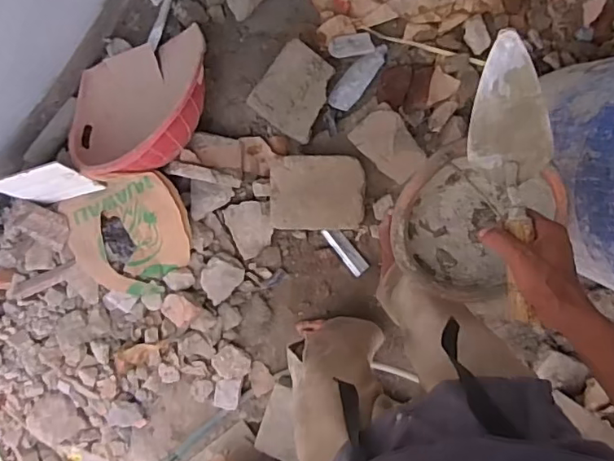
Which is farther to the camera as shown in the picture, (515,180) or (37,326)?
(37,326)

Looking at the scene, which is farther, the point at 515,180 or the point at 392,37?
the point at 392,37

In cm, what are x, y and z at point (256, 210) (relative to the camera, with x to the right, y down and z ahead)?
(-14.2, -5.6, 151.0)

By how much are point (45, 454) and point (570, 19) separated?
75.55 inches

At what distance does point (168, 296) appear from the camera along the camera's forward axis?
1.486 m

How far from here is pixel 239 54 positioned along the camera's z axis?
1.526 m

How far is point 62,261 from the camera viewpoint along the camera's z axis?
1505mm

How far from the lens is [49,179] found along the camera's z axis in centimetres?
144.2

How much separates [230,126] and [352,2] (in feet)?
1.569

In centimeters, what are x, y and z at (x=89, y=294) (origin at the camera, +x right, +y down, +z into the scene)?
(-60.5, 17.8, 151.0)

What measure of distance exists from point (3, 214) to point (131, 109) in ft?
1.568

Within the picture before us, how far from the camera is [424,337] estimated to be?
0.885m

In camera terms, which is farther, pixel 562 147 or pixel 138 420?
pixel 138 420

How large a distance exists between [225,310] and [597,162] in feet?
3.314

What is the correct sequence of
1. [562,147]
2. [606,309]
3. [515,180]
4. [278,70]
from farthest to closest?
[606,309] > [278,70] > [562,147] > [515,180]

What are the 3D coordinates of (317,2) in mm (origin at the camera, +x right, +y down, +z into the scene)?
(30, -626, 1491)

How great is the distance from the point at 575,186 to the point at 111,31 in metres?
1.257

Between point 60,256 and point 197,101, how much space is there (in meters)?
0.584

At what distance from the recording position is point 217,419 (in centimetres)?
155.5

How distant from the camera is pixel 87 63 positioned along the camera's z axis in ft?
4.950

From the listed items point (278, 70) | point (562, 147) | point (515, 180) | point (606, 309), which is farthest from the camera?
point (606, 309)

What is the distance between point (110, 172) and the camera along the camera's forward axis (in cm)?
136.0

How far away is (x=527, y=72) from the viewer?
0.592 m
